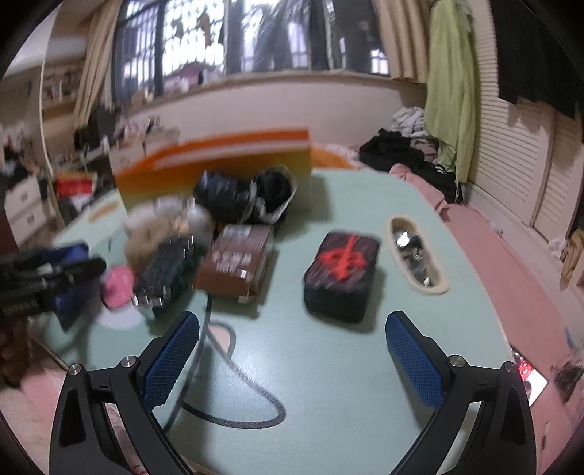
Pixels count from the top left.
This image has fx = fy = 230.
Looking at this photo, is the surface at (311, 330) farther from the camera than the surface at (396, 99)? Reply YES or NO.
NO
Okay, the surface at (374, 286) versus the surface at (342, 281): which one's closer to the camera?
The surface at (342, 281) is nearer the lens.
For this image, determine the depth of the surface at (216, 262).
Close to 0.142 metres.
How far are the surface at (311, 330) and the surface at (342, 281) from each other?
Best guess: 0.037 metres.
